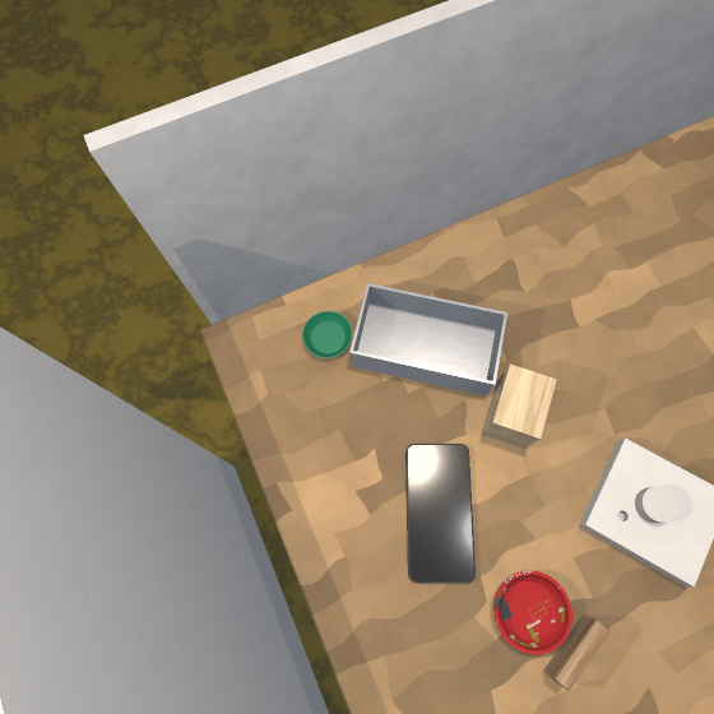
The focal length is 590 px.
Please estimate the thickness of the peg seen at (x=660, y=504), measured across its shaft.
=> 35mm
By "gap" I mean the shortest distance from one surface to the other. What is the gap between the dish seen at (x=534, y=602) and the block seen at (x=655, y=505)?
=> 63mm
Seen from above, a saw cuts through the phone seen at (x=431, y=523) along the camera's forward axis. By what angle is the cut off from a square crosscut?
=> 90°
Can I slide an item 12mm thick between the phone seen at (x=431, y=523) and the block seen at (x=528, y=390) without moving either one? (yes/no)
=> yes
